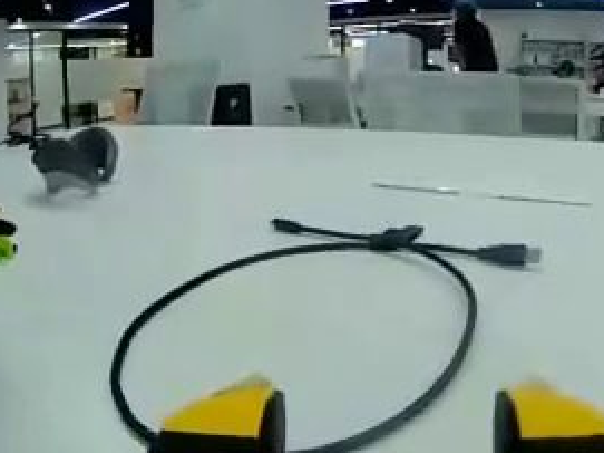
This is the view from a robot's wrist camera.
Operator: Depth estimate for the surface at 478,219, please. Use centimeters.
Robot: 47.6 centimeters.
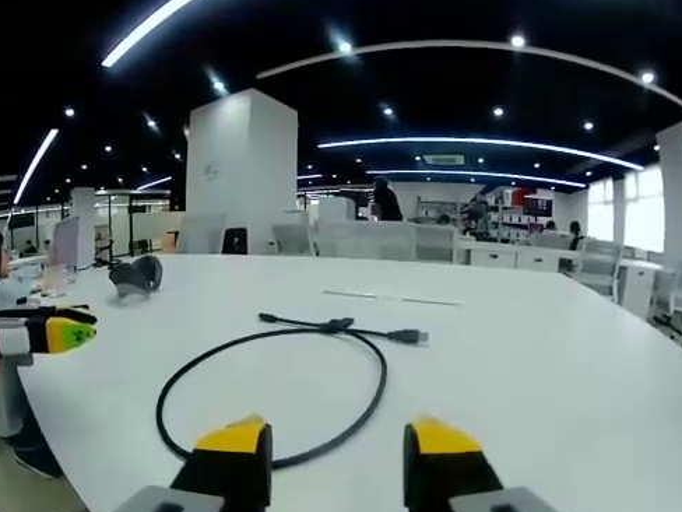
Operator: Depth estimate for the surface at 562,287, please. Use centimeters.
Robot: 71.0 centimeters.
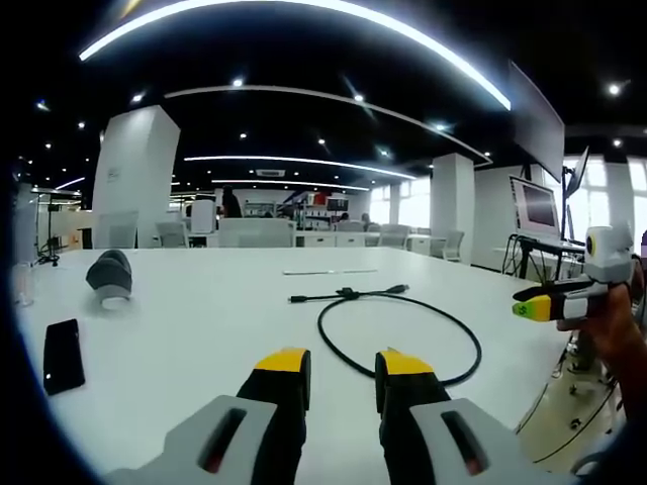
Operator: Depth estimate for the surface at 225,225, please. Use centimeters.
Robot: 112.9 centimeters.
